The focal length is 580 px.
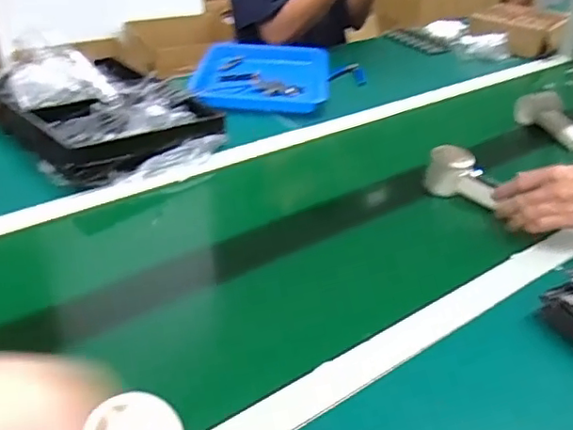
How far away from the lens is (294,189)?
1.72 m

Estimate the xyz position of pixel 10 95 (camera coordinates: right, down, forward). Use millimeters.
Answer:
(-476, -206, 989)

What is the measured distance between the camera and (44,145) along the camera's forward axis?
874 mm

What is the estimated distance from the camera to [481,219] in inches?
33.11

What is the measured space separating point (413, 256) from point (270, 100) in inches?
16.55

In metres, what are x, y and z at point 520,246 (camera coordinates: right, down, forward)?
(0.323, 0.044, 0.814)

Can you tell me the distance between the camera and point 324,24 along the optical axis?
1.51 m

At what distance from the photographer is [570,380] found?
0.56 metres

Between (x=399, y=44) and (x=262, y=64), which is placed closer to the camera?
(x=262, y=64)

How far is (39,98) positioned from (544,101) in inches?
35.58

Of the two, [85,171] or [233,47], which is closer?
[85,171]

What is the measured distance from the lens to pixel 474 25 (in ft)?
5.09

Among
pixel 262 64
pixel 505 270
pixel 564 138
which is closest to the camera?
pixel 505 270

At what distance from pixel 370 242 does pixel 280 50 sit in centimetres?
58.4

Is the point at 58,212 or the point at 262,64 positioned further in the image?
the point at 262,64

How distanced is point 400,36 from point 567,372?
1167 mm

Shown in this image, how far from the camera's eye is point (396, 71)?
1524 mm

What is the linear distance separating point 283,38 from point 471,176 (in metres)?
0.70

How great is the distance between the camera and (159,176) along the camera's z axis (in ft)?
2.87

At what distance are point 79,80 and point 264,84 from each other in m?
0.38

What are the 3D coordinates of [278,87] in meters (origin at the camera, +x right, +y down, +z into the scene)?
(-0.016, -0.263, 1.197)

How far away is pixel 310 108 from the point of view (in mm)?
1115

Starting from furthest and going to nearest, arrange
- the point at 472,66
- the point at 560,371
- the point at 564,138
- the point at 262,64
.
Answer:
the point at 472,66 → the point at 262,64 → the point at 564,138 → the point at 560,371
